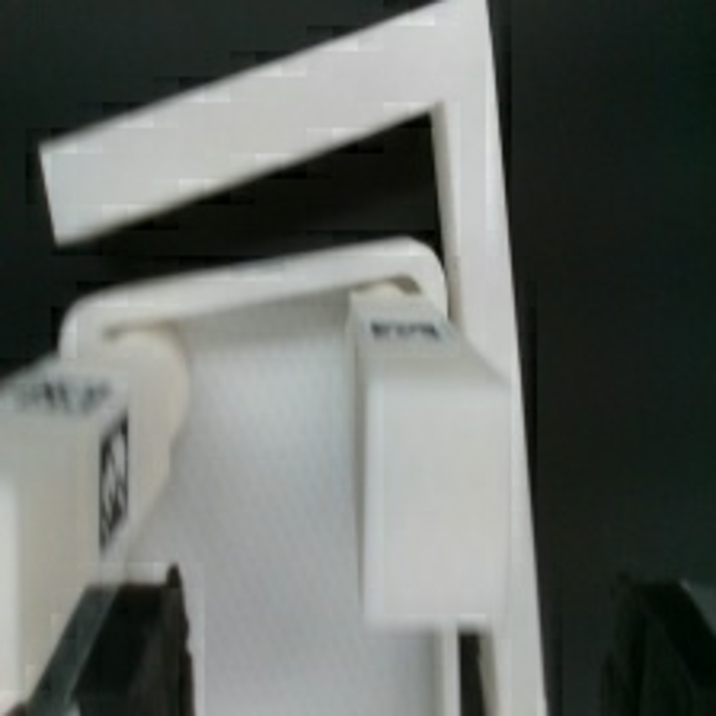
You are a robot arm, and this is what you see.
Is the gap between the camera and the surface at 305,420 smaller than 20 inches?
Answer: yes
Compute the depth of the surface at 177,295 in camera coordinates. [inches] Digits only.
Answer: 8.1
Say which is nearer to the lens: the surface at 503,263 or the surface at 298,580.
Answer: surface at 503,263
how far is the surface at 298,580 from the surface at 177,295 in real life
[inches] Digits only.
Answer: 3.6
